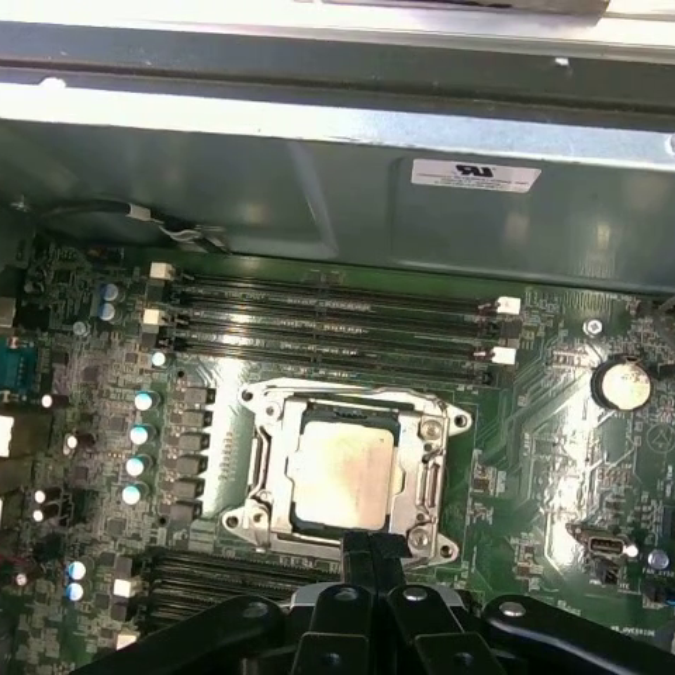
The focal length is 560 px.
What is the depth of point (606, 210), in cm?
15.2
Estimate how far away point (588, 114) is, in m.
0.098
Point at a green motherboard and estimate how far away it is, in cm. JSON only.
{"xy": [561, 491], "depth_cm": 24.0}
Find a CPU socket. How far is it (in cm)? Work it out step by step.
Position in the image: (346, 456)
Endpoints: (252, 461), (442, 482)
Size in pixels = √((442 − 252)² + (482 − 461)²) = 191 px
Real size ≈ 8.3 cm
Distance = focal length × real size ÷ size in pixels = 560 × 8.3 ÷ 191 = 24.3 cm
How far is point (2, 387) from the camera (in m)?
0.253
